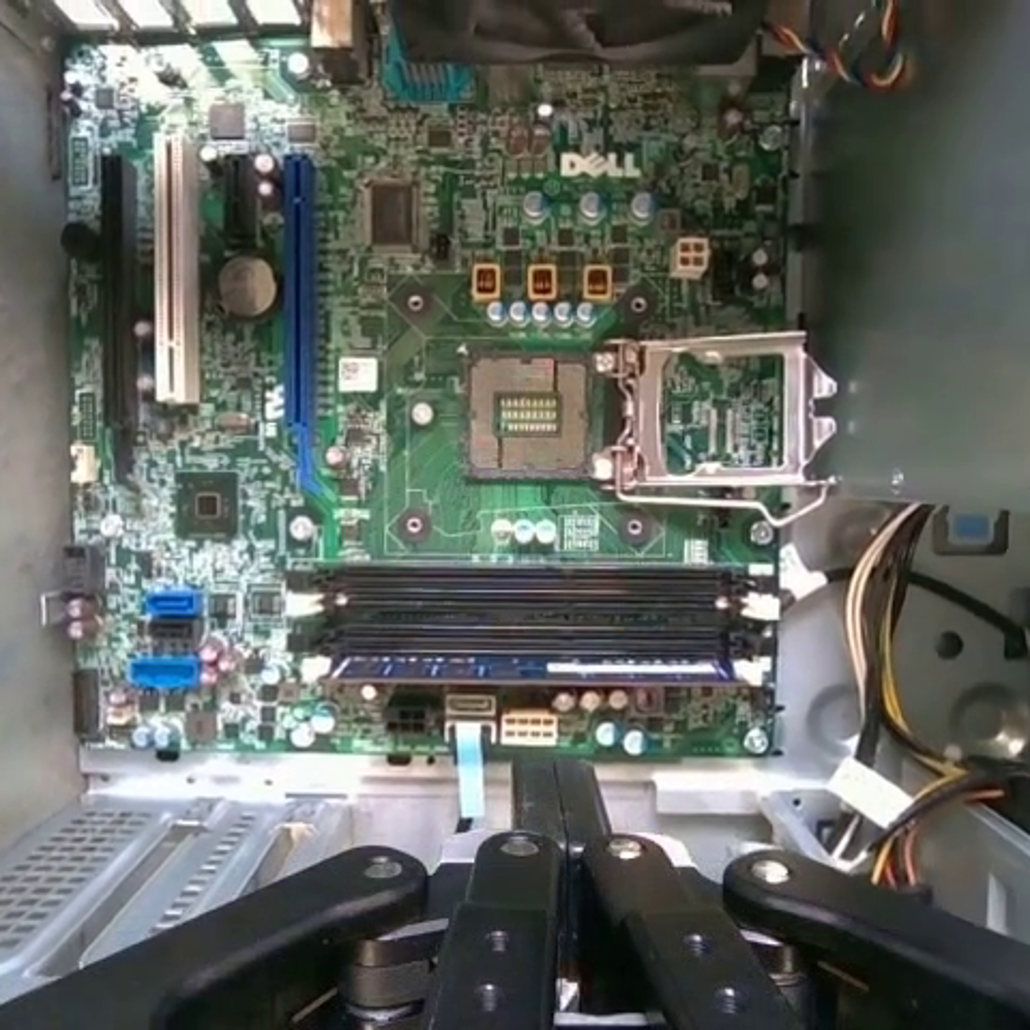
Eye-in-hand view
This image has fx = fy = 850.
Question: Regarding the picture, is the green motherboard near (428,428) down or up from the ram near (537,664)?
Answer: Up

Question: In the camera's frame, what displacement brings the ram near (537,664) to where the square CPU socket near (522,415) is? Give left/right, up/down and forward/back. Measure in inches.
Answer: 0.2in left, 3.3in up, 0.4in forward

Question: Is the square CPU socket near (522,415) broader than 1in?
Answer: Yes

